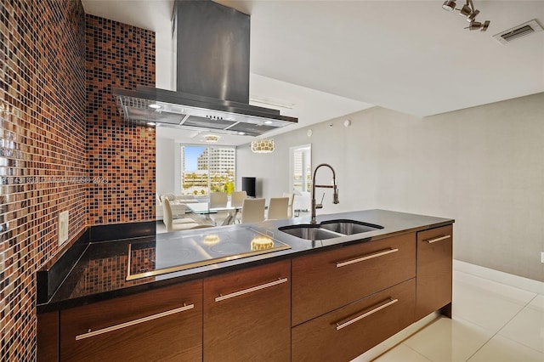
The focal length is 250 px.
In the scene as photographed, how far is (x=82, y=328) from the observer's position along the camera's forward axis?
0.82 m

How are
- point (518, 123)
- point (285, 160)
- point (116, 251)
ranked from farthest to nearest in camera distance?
point (285, 160) > point (518, 123) > point (116, 251)

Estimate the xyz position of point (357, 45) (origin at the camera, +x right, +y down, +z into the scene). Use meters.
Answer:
(0.63, -1.01, 1.85)

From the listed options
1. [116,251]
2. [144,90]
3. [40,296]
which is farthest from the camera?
[116,251]

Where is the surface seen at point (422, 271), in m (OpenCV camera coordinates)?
(1.18, 0.71, 1.94)

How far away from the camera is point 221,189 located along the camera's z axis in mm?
9602

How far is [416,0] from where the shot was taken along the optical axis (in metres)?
1.38

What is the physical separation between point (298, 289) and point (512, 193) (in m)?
3.19

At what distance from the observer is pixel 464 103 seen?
3.07 m

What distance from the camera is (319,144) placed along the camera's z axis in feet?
18.9

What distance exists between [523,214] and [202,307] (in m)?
3.67

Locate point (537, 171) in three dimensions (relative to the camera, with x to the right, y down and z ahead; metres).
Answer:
(2.95, -0.11, 2.76)

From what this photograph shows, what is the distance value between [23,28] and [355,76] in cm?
234

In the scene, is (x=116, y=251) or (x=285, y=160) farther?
(x=285, y=160)

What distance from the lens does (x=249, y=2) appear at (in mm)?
1460

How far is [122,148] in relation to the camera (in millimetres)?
1584

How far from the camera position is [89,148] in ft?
4.88

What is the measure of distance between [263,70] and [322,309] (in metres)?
2.05

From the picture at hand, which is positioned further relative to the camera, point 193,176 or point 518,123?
point 193,176

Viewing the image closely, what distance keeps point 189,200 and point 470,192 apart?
5.45 m

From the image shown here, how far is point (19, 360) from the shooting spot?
2.23 ft

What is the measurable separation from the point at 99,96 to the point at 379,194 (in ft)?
14.0
